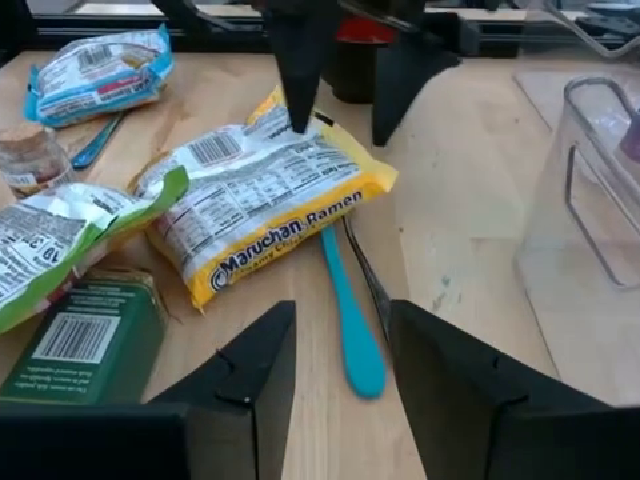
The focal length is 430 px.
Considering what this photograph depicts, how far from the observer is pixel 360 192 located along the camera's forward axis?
10.30 inches

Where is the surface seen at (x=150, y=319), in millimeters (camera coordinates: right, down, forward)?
(-83, 39, 207)

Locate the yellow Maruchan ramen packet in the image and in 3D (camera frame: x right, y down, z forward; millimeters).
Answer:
(272, 200), at (-27, -22, 243)

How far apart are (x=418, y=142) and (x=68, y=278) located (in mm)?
295

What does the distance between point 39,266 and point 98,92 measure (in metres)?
0.262

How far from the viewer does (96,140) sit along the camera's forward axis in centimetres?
36.3

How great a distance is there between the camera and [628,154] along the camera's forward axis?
0.320m

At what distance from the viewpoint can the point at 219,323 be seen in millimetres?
235

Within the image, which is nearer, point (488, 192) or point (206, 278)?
point (206, 278)

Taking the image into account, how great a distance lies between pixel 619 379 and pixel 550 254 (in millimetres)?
88

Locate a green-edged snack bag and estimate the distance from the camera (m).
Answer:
[32, 254], 0.175 m

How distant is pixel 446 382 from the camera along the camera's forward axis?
7.4 cm

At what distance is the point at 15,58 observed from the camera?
19.53 inches

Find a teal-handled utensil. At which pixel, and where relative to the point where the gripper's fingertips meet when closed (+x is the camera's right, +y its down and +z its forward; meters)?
(350, 320), offset (0.010, 0.024, 0.120)

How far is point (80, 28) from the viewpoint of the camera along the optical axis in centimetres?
51.5

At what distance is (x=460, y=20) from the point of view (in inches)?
11.42

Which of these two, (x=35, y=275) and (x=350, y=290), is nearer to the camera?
(x=35, y=275)

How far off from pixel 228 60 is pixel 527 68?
12.74 inches

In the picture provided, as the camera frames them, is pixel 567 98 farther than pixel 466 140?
No

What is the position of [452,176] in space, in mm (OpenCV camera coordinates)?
(103, -50, 342)
